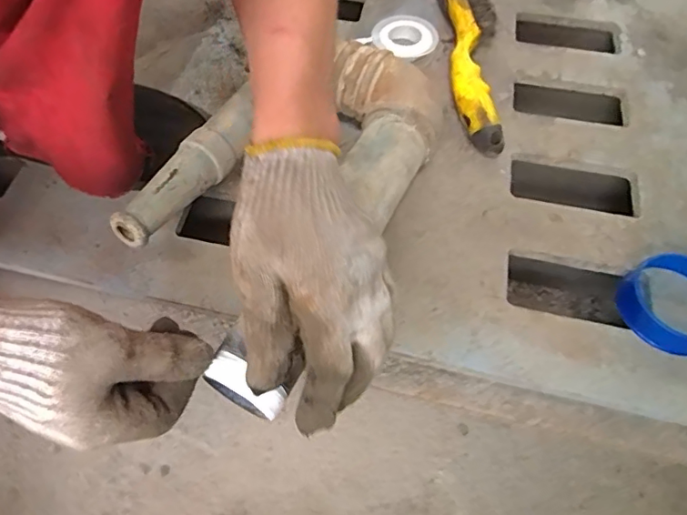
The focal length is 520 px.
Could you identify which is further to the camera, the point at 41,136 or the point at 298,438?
the point at 298,438

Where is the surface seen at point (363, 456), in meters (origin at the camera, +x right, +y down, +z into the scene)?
(0.024, 0.287, 0.773)

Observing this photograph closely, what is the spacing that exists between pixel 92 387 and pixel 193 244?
0.612 ft

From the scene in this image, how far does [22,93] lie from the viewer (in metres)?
0.321

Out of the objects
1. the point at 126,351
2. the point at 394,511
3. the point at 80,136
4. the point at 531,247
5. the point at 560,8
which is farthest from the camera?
the point at 394,511

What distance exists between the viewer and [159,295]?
1.376ft

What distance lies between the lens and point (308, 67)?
31.5 cm

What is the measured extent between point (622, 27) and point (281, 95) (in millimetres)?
491

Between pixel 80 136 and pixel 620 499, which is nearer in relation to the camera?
pixel 80 136

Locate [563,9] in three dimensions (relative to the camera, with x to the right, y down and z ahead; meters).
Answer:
(0.252, -0.290, 0.632)

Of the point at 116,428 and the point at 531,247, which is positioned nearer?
the point at 116,428

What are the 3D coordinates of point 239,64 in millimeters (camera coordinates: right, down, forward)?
(-117, -215, 560)

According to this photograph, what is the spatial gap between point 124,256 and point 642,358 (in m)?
0.417

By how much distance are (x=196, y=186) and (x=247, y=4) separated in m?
0.136

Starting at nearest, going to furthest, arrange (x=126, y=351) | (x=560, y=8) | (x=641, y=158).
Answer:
(x=126, y=351)
(x=641, y=158)
(x=560, y=8)

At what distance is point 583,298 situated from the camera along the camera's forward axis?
56.3cm

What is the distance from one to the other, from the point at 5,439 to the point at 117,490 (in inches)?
8.98

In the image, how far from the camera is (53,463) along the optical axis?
77.0 cm

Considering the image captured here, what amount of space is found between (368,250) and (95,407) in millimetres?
182

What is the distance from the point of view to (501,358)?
0.413 metres

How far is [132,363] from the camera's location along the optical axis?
0.298 m

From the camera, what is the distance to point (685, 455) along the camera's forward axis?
49.7 centimetres

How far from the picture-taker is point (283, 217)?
293 mm
